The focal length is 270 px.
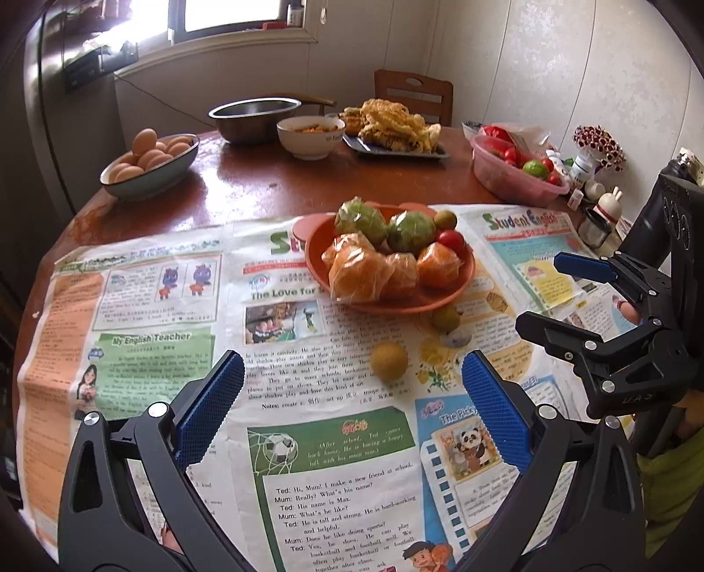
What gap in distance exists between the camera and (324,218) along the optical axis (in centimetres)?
25.8

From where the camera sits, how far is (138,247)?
23.2cm

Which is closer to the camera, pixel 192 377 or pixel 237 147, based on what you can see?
pixel 192 377

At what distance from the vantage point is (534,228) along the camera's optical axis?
34.8 centimetres

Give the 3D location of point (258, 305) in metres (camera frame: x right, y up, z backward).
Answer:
(-0.076, -0.019, -0.211)

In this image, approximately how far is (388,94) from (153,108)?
1047mm

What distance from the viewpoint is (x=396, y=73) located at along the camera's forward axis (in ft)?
3.044

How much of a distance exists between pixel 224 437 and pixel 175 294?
0.134 metres

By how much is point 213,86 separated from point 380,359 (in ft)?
4.122

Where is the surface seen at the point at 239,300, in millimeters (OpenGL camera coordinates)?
(-94, -16, -212)

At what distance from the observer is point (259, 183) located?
1.154ft

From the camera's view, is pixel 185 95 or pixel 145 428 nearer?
pixel 145 428

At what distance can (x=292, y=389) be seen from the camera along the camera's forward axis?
0.169m

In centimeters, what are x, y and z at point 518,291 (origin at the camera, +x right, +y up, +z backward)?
(18.1, -1.1, -25.5)

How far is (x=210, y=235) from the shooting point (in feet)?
0.842

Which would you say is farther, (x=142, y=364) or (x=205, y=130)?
(x=205, y=130)

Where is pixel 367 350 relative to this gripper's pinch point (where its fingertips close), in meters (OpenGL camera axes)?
(0.011, -0.016, -0.065)

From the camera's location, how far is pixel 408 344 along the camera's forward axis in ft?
0.664

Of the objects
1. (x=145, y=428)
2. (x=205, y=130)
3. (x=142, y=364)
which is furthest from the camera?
(x=205, y=130)

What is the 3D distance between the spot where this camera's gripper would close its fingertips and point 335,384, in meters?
0.058

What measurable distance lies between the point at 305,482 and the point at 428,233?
22.4cm

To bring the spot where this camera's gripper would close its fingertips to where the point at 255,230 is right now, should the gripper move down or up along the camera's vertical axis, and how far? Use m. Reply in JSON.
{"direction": "up", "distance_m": 0.087}

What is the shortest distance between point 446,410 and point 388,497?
73mm

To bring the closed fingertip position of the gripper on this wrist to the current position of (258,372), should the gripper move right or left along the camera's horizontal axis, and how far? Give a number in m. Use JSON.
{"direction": "left", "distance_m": 0.064}

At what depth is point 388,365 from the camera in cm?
16.8

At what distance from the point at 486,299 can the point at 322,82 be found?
49.28 inches

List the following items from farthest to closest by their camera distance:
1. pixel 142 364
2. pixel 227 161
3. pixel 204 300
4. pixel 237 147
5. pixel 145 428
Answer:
1. pixel 237 147
2. pixel 227 161
3. pixel 204 300
4. pixel 142 364
5. pixel 145 428
